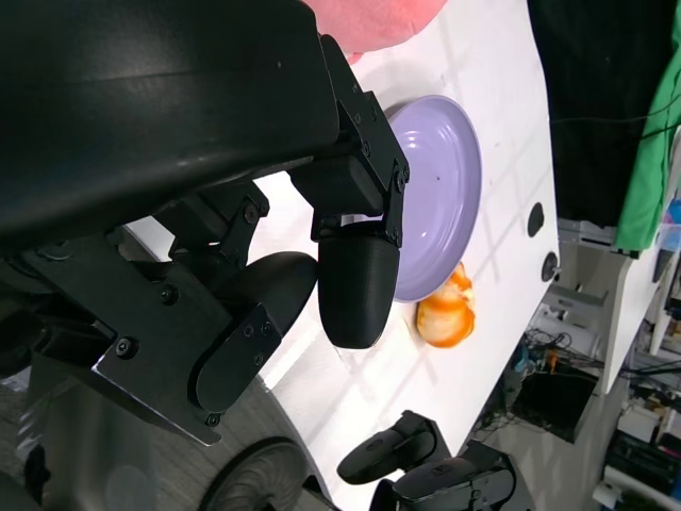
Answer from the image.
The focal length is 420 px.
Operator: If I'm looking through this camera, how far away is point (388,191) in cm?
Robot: 14
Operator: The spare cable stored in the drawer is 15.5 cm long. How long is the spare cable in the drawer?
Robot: The spare cable in the drawer is 15.5 cm long.
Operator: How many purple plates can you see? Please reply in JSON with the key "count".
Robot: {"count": 1}
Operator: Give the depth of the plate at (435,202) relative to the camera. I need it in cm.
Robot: 45
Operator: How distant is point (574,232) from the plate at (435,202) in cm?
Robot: 80
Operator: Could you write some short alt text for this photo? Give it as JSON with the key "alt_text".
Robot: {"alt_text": "Black robot gripper over a white table with a light purple plate and a shiny orange and cream object beside it"}
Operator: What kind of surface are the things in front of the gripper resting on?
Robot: They are resting on a white tabletop.
